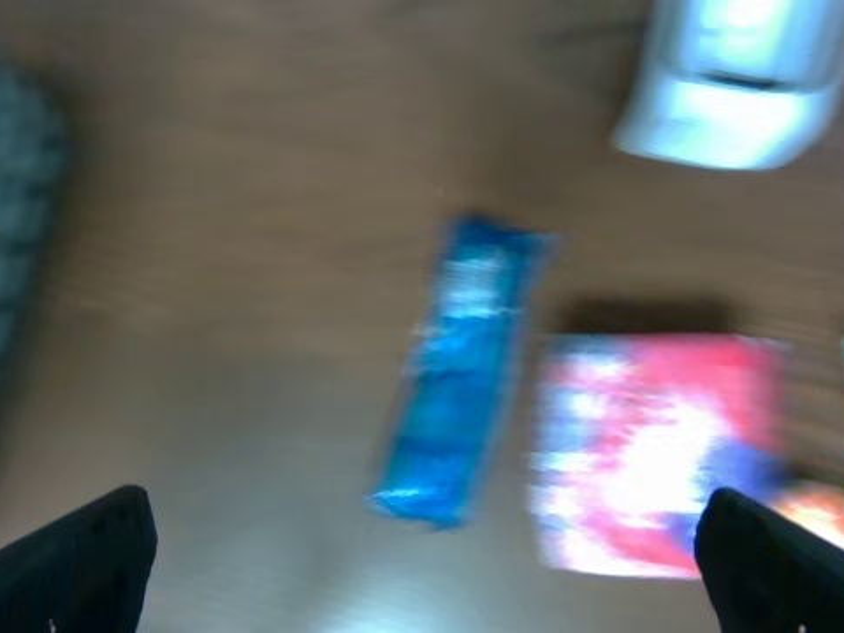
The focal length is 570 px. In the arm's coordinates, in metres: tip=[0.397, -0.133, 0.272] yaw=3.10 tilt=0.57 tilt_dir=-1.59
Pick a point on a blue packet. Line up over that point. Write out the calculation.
Blue packet: at (459, 377)
Going straight down, the gripper lands at: (424, 421)
Error right in the image ≈ 0.022 m
Error up in the image ≈ 0.028 m
Image right, in the arm's axes = (cos(yaw), sin(yaw)) = (cos(3.10), sin(3.10)) = (-0.999, 0.042)
Image up, in the arm's axes = (-sin(yaw), cos(yaw)) = (-0.042, -0.999)
Move = error right × image right + error up × image up = 0.022 × (-0.999, 0.042) + 0.028 × (-0.042, -0.999) = (-0.023, -0.027) m
New position = tip + move = (0.397, -0.133) + (-0.023, -0.027) = (0.374, -0.160) m
Length of the move = √((-0.023)² + (-0.027)²) = 0.035 m
Already lined up (within 0.02 m)? 0.035 ≥ 0.02, so no
